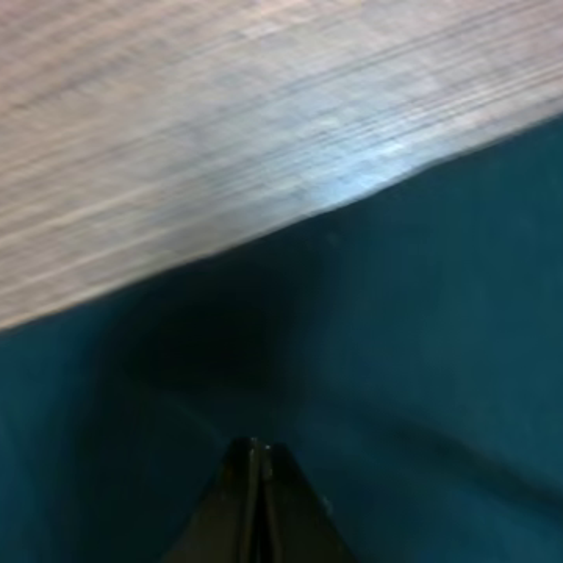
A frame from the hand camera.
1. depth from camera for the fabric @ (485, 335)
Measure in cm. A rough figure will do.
Depth: 14 cm.
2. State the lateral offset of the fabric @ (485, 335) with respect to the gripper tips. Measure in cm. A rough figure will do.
That's 6 cm right.
